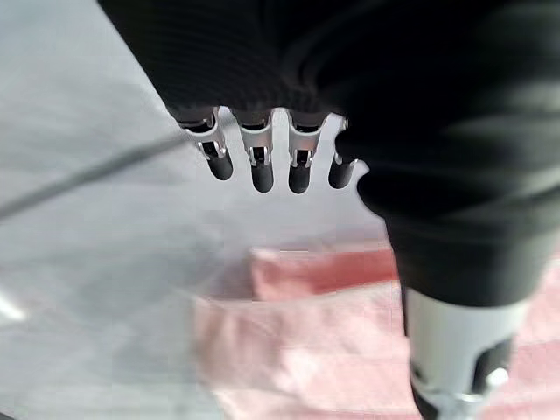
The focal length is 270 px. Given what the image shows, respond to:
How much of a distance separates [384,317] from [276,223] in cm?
14.2

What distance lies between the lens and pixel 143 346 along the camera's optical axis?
0.429m

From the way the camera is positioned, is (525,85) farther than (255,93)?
No

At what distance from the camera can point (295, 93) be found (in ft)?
0.250

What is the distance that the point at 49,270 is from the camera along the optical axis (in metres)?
0.323

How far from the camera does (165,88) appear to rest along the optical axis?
88mm

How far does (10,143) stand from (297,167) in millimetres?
244

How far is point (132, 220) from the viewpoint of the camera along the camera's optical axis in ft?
0.916

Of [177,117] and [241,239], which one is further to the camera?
[241,239]

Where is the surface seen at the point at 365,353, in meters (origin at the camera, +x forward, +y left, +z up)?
(0.291, -0.084, -0.135)

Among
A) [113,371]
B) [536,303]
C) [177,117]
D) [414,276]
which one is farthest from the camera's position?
[113,371]

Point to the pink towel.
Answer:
(315, 341)

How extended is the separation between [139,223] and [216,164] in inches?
6.12

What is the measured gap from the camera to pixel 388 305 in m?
0.261

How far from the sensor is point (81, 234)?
290 mm

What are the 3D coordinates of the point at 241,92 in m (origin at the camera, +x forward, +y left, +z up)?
(0.080, 0.013, 0.039)

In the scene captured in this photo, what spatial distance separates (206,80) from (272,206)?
193mm

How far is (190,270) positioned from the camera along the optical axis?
1.062 feet
